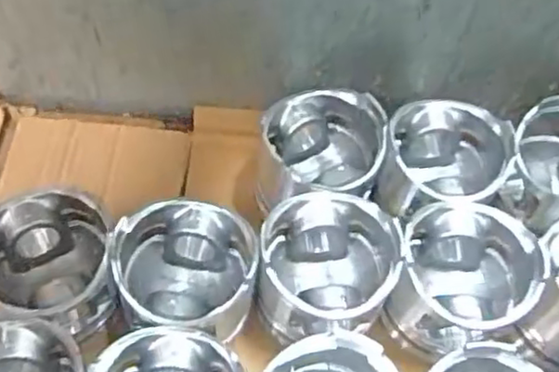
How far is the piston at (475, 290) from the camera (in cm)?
45.7
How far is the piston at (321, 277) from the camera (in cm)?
44.8
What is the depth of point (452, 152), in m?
0.47
